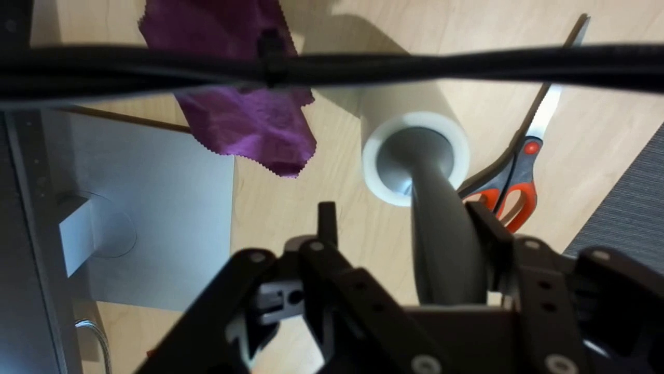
range delta point 392,268 minus the purple cloth at 249,119: 9 cm
the lint roller at 438,202 depth (from camera): 17 cm
distance from camera to point 415,93: 24 cm
camera depth of point 47,293: 20 cm
distance the purple cloth at 249,119 to the lint roller at 438,202: 21 cm
point 435,266 z-depth: 14 cm
